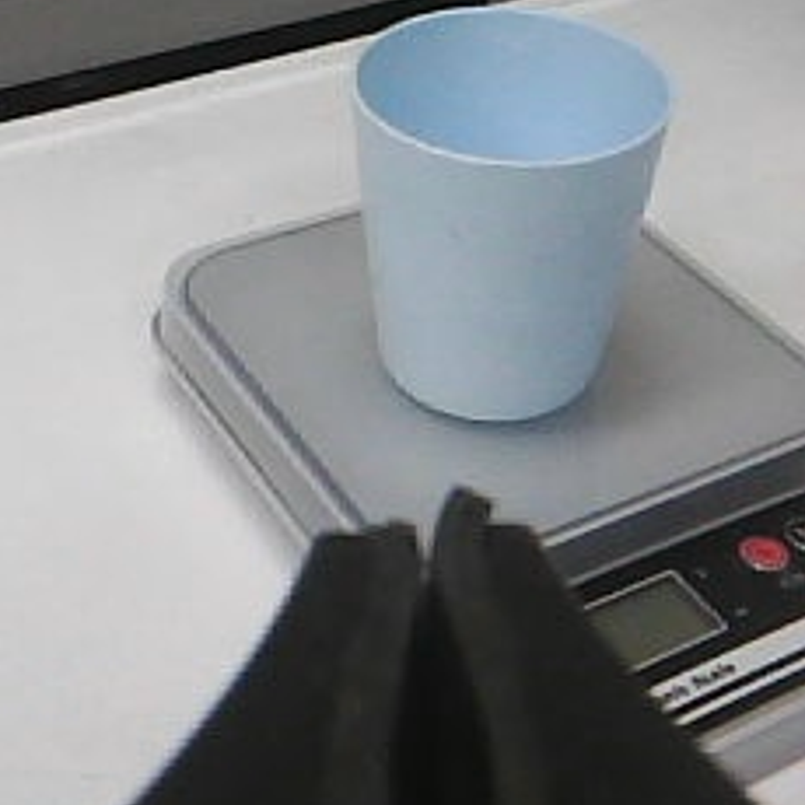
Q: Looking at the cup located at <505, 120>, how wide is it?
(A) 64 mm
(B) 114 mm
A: (A)
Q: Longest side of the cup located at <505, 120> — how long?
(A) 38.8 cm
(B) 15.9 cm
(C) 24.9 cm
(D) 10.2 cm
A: (D)
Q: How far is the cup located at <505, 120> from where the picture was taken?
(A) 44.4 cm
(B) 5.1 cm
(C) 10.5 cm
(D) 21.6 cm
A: (A)
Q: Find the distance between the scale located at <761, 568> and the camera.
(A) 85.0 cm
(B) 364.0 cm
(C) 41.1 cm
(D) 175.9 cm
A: (C)
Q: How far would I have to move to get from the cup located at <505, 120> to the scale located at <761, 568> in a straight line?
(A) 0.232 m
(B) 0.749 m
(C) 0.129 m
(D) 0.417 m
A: (C)
